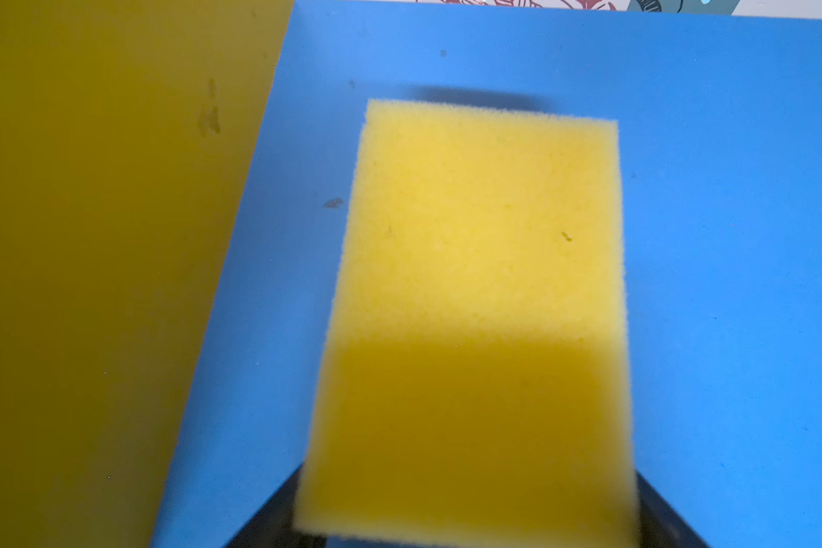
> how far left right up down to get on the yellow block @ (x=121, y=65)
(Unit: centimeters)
left by 7.7; up by 9.0
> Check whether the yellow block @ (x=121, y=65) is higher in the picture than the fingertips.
yes
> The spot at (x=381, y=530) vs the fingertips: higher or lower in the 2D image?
lower
